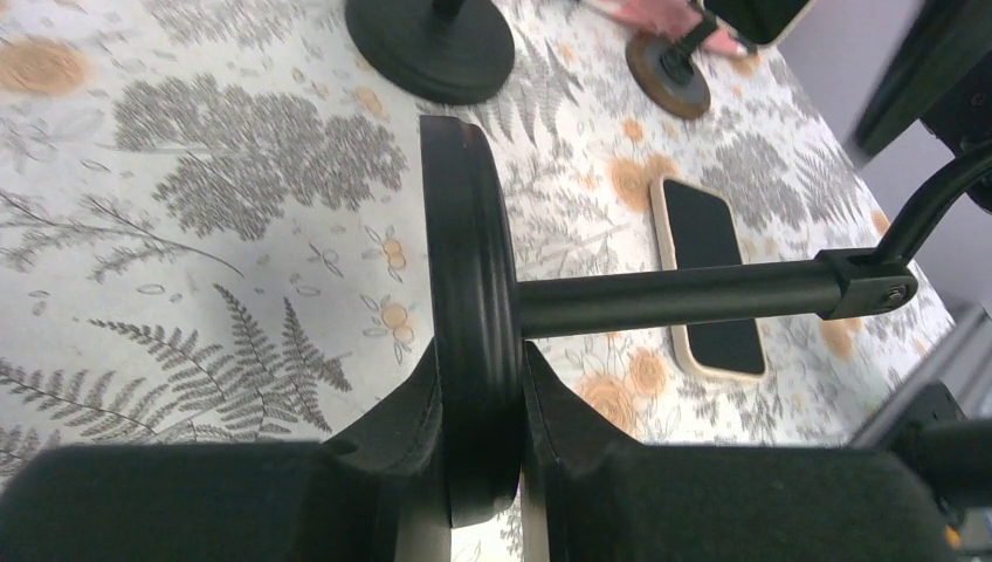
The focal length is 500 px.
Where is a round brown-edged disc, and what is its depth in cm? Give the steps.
Pixel: (680, 98)
Endpoints: (631, 40), (704, 112)
Apparent span = √((704 − 631)² + (112 − 40)²) = 103 px
Actual span ≈ 9.0 cm
Depth = focal length × actual span / apparent span = 500 × 9.0 / 103 = 43.7 cm
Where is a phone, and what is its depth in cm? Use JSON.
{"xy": [717, 345], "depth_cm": 32.3}
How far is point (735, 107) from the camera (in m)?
0.49
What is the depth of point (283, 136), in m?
0.25
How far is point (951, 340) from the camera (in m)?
0.51
